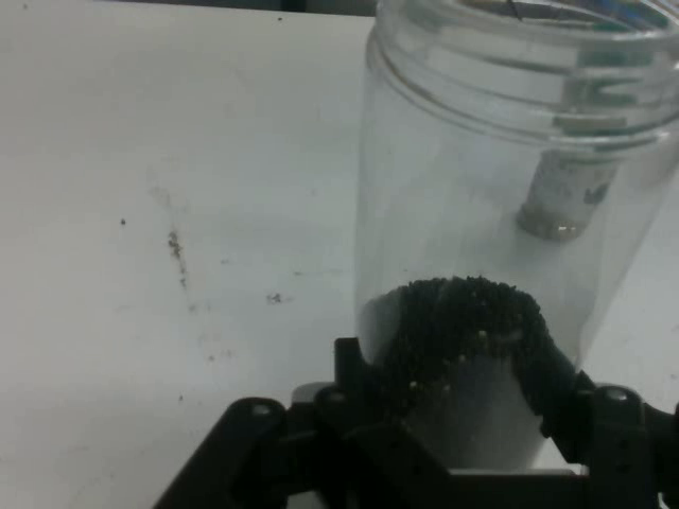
1. When you look at this photo, can you tell me which of the two, the surface at <306, 173> or the surface at <44, 253>, is positioned farther away from the camera that took it? Use a full sentence.
Out of the surface at <306, 173> and the surface at <44, 253>, the one further from the camera is the surface at <306, 173>.
2. Depth of the surface at <303, 54> from the viewer? Answer in a sentence.
The distance from the camera to the surface at <303, 54> comes out to 45.9 centimeters.
3. From this vantage point, how far off is the surface at <72, 151>? Tell me briefly.
The depth of the surface at <72, 151> is 36.1 centimeters.
4. Say which is nearer to the lens: the surface at <283, 390> or the surface at <674, 301>. Use a full sentence.
Between the surface at <283, 390> and the surface at <674, 301>, the one that comes first in depth is the surface at <283, 390>.
5. Camera distance of the surface at <17, 349>? Use a full sentence.
The camera is separated from the surface at <17, 349> by 26.2 centimeters.
